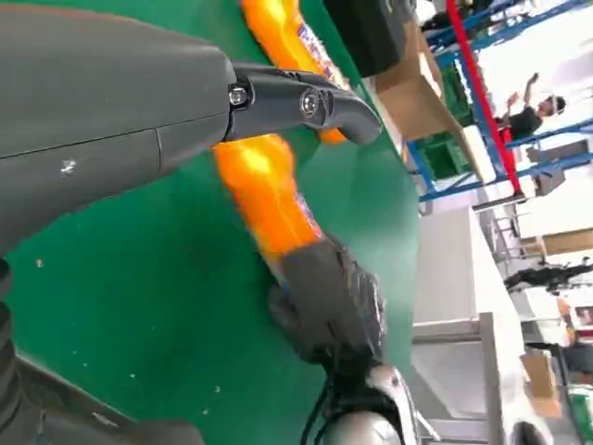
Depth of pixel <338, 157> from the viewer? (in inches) 26.2
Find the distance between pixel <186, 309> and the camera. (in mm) 354
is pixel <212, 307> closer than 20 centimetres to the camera No
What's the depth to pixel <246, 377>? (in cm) 39.9
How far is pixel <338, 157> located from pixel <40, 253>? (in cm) 48.9
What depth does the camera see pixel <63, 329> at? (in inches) 10.4
